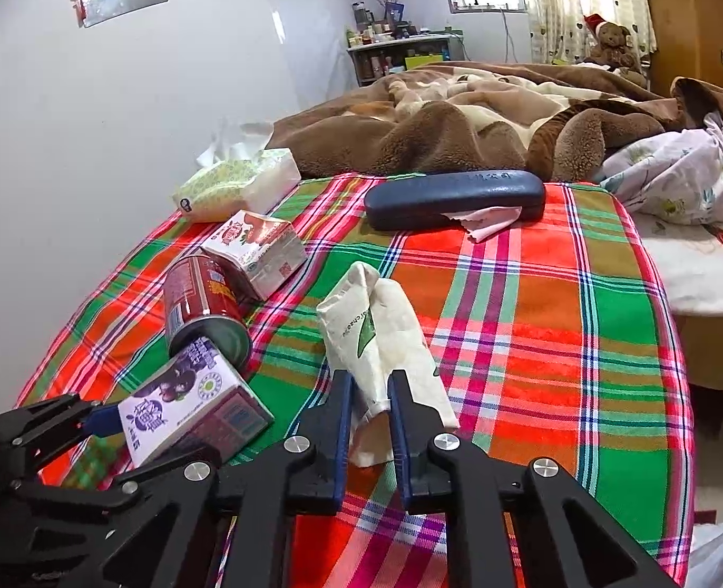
### Let me know how far beyond pixel x=480, y=175 pixel x=192, y=186 sits along the viewing direction. (in millimetres)
97 mm

### Estimate the true distance between pixel x=480, y=175 and pixel x=595, y=248. (in millimetres)
108 mm

### How do pixel x=595, y=248 and pixel x=225, y=369 compare, which is closer to the camera?
pixel x=225, y=369

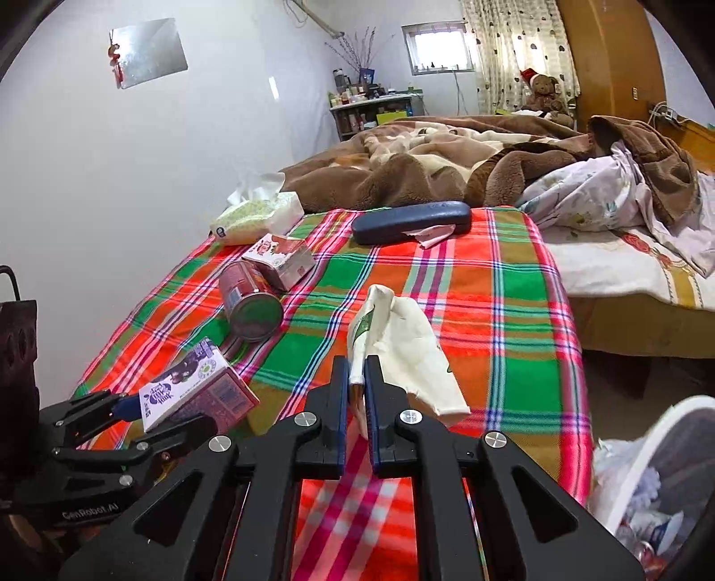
### Estimate the true distance between pixel x=237, y=283 and pixel x=359, y=492. (in millimetres)
199 mm

### How do pixel x=295, y=383 and pixel x=385, y=399 compare, which is closer to the camera?
pixel x=385, y=399

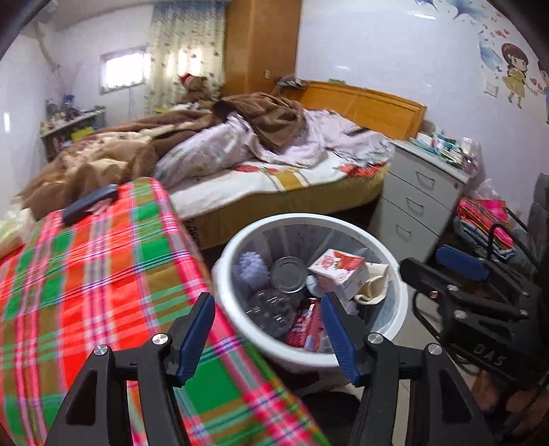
### Estimate the true distance between pixel x=166, y=73 and pixel x=436, y=224. (in millimetres)
2773 mm

### How do pixel x=406, y=84 and pixel x=138, y=262 compare, which is closer to the camera?
pixel x=138, y=262

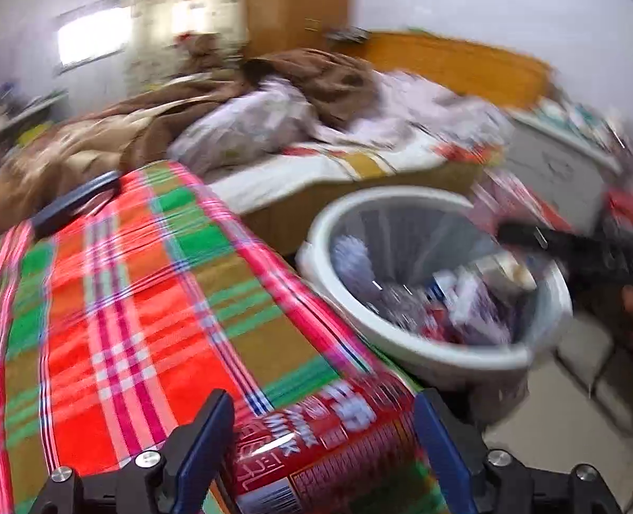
### Estimate the true distance between pixel x=470, y=48 and pixel x=271, y=273. (in millimetres)
1578 mm

### How do pixel x=482, y=215 and pixel x=418, y=314 compare, which is closer to the camera?
pixel x=482, y=215

